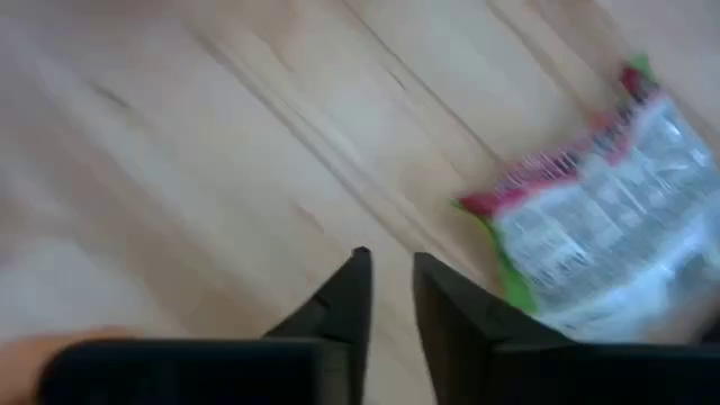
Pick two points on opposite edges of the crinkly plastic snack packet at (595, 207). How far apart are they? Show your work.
Real size ≈ 10.6 cm
Edges: (551, 152), (673, 304)
Size in pixels = √((673 - 551)² + (304 - 152)²) = 195 px
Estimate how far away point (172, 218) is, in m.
0.197
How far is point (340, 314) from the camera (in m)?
0.068
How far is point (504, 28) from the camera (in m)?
0.215
